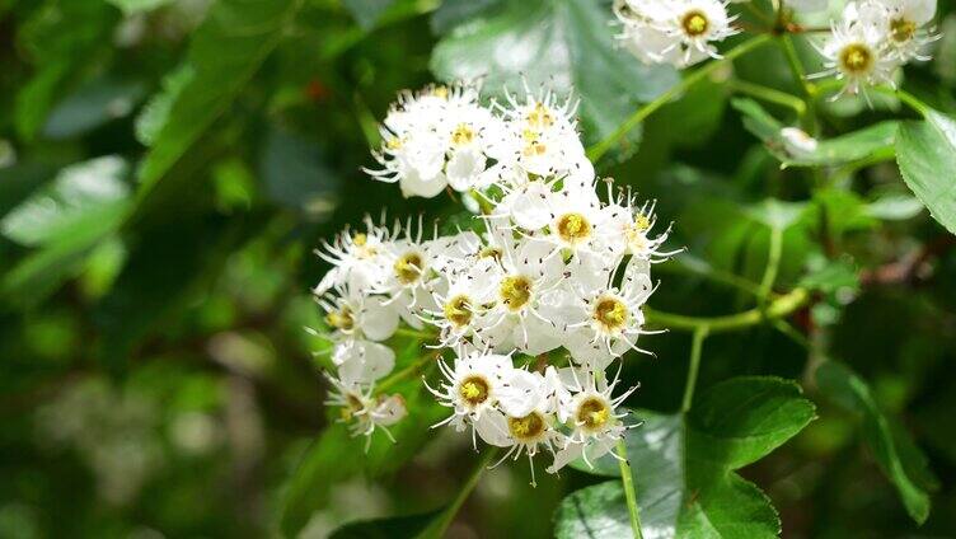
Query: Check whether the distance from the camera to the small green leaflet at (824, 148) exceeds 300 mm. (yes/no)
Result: Yes
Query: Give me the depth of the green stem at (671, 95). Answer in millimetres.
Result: 367 mm
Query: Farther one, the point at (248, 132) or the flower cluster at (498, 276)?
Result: The point at (248, 132)
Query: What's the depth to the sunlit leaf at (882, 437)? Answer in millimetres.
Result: 361 mm
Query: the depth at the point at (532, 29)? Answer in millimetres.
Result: 378 mm
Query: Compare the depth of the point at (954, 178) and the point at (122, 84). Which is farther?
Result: The point at (122, 84)
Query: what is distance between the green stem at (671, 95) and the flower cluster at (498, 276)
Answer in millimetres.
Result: 72 mm
